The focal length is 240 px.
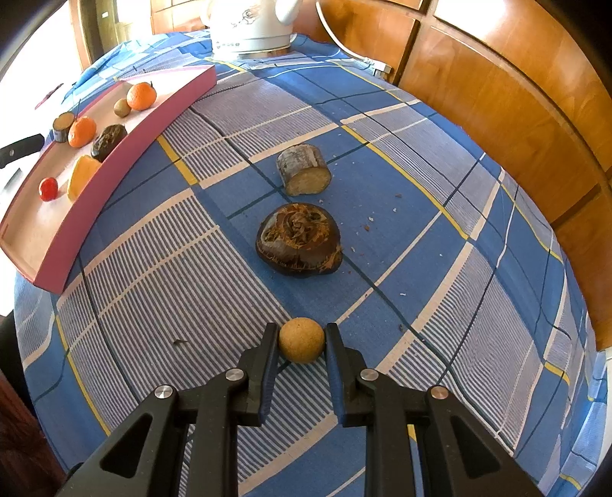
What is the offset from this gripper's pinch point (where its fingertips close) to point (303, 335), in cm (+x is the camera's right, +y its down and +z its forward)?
(0.0, -0.5, -2.5)

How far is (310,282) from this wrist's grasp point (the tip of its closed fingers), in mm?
29

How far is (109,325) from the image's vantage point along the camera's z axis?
0.352 feet

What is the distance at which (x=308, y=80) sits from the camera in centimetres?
24.2

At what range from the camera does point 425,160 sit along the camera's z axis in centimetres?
20.5

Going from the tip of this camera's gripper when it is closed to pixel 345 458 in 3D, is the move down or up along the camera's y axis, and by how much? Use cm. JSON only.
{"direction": "down", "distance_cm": 7.1}

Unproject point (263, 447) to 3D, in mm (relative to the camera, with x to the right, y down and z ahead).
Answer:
(-20, 96, 97)

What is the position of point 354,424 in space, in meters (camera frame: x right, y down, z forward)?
(0.018, 0.052, 0.064)

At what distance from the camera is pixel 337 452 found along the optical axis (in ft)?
0.328

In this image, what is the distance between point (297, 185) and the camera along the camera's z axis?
5.98 inches

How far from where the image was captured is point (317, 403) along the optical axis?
11.2cm

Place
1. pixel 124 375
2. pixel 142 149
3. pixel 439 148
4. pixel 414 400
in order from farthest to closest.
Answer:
pixel 439 148 → pixel 142 149 → pixel 124 375 → pixel 414 400

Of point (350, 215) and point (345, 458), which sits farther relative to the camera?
point (350, 215)

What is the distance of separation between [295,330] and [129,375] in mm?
103

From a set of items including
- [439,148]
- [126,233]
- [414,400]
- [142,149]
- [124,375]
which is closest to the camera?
[414,400]

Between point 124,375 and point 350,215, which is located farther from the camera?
point 350,215

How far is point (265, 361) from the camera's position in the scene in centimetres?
8.5

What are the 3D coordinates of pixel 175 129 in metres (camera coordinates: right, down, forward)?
(-0.124, -0.136, 0.179)

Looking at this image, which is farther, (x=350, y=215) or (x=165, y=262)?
(x=350, y=215)

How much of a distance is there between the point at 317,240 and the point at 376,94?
0.282m

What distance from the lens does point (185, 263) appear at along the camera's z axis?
0.132 m

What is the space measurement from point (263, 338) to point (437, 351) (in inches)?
4.48

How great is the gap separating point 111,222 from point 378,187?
215 mm

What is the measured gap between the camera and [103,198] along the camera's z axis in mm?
133

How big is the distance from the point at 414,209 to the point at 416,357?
117 millimetres

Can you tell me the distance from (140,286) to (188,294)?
35 mm

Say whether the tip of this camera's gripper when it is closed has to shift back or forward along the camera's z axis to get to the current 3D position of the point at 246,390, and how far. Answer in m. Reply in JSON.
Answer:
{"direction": "back", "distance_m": 0.058}
